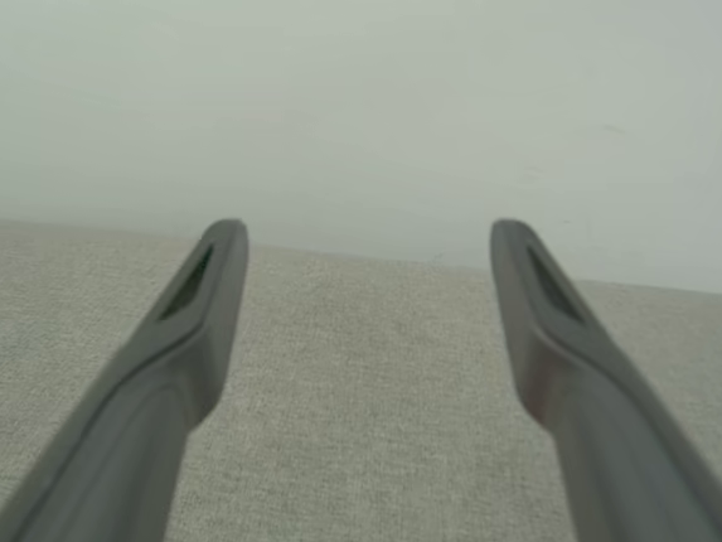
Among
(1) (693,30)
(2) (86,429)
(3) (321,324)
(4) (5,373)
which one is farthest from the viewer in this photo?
(1) (693,30)

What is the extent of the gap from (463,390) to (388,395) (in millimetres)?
40

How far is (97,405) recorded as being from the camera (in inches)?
2.91

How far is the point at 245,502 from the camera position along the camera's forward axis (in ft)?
0.881

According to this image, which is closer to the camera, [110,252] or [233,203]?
[110,252]

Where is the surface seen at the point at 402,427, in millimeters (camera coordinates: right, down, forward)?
(20, 76, 311)

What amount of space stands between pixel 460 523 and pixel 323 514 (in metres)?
0.057

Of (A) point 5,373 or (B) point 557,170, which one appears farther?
(B) point 557,170

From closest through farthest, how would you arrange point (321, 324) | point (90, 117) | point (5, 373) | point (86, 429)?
point (86, 429) → point (5, 373) → point (321, 324) → point (90, 117)

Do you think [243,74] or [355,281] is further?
[243,74]

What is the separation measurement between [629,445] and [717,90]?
584 mm

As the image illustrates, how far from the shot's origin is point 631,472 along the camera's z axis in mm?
70

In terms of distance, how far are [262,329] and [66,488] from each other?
312mm

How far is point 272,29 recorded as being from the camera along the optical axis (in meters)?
0.553

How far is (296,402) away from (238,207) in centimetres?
36.0

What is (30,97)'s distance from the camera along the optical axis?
2.008ft

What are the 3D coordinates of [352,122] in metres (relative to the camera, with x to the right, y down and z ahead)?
(-0.009, -0.144, 0.589)

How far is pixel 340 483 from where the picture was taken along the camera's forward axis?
11.05 inches

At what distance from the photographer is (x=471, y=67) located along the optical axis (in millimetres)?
552

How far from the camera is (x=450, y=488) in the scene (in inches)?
11.14

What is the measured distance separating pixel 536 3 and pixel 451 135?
140 mm

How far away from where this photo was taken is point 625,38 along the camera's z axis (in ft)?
1.730

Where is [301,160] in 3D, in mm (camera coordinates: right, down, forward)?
(-59, -111, 612)
